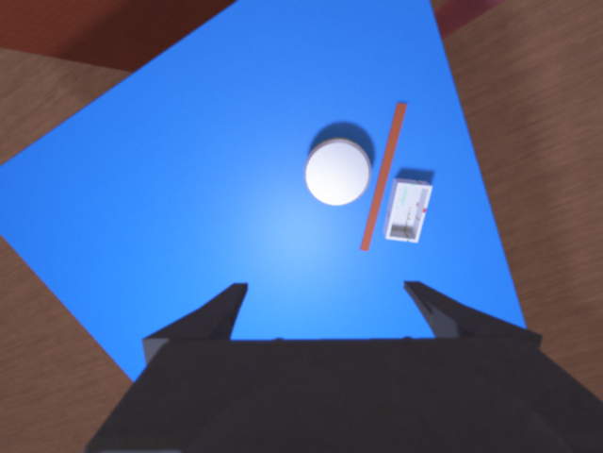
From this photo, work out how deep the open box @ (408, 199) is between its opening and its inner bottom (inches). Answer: 0.9
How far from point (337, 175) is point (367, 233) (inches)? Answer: 4.2
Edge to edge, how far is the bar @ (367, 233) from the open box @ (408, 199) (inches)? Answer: 0.3
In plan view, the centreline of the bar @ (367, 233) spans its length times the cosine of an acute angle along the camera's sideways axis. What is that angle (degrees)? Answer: 82
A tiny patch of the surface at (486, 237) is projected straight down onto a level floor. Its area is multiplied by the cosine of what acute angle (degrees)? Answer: 0
